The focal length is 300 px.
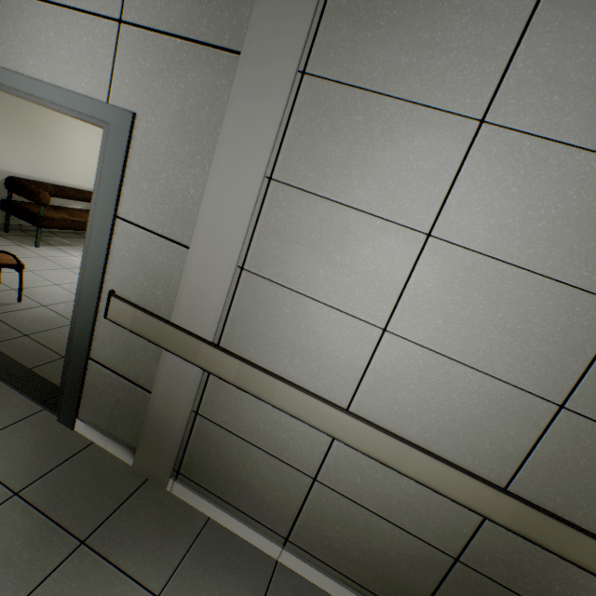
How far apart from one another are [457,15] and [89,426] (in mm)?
3114

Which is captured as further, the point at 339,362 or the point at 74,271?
the point at 74,271

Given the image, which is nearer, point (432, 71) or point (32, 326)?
point (432, 71)

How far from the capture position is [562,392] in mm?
1301

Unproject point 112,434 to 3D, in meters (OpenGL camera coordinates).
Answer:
(-1.32, -0.97, -2.12)

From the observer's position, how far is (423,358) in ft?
4.72

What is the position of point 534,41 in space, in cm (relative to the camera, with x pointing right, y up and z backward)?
(90, 98, -114)

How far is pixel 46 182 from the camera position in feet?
17.8

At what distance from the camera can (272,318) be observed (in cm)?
163

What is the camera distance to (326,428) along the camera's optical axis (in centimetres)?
159

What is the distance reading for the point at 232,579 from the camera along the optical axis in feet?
5.51

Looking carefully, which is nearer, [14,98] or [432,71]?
[432,71]

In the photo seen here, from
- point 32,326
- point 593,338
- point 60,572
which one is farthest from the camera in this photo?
point 32,326

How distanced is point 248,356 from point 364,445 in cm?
78

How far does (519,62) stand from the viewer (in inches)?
45.8

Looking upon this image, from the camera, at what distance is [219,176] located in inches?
61.2

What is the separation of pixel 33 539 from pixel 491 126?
2930mm

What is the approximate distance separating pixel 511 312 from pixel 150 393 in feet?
6.88

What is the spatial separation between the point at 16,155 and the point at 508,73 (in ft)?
22.7

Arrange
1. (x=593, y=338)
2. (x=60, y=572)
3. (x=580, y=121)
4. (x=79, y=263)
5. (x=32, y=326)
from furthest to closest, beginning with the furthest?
(x=79, y=263), (x=32, y=326), (x=60, y=572), (x=593, y=338), (x=580, y=121)

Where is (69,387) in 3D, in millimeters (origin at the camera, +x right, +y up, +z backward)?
(-1624, -638, -2117)

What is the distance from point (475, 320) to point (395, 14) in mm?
1356

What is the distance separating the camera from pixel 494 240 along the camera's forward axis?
128 cm
